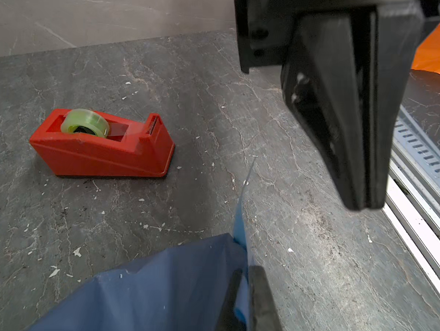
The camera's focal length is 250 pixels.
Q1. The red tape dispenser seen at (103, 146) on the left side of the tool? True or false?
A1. True.

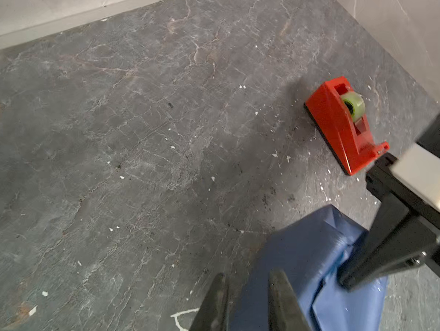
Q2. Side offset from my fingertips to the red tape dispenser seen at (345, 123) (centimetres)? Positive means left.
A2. -16.2

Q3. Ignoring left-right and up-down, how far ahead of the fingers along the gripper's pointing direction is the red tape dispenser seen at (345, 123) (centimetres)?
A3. 32.1

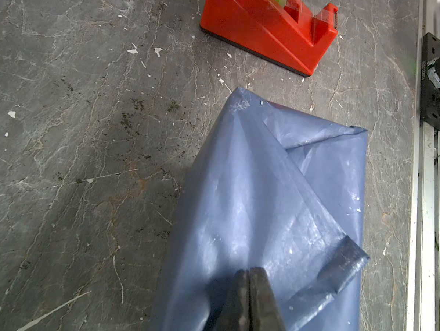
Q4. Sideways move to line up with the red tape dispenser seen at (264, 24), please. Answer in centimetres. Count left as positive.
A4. -1.7

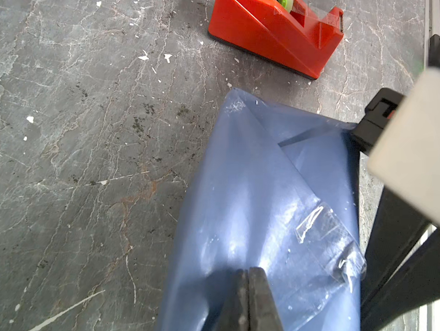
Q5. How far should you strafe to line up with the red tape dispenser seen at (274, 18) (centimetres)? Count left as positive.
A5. -2.8

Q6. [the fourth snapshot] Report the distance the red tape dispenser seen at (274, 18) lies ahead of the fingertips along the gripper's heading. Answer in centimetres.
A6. 23.4

